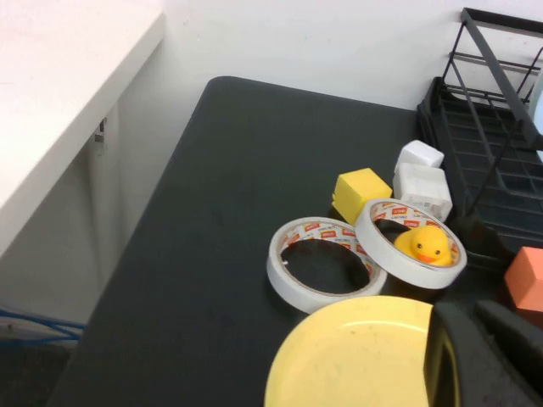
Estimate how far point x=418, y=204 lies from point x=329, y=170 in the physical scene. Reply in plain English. ~10.6 cm
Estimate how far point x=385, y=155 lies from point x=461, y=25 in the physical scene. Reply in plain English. ~20.5 cm
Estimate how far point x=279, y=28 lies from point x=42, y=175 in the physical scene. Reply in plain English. ~37.6 cm
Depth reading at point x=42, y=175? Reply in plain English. Depth: 44.5 cm.
